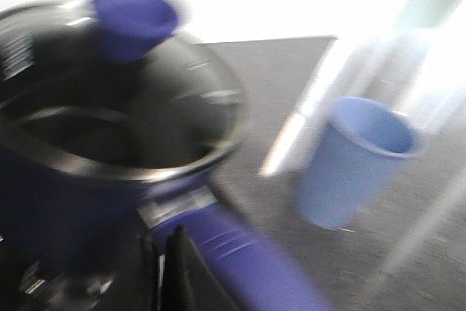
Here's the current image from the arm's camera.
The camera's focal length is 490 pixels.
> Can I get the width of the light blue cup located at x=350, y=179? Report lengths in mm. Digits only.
67
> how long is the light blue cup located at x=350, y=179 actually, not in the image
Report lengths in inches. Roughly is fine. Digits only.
5
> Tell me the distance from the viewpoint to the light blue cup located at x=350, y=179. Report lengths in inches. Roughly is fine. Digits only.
17
